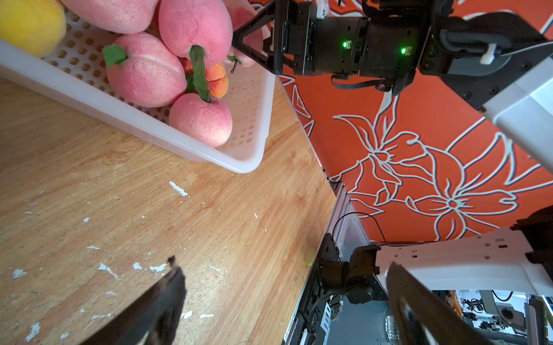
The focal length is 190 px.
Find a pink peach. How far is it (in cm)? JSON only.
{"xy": [194, 22], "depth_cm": 20.1}
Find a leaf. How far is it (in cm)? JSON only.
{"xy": [196, 51], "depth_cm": 21.5}
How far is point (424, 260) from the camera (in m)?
0.33
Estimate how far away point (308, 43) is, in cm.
21.1
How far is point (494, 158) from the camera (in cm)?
46.3
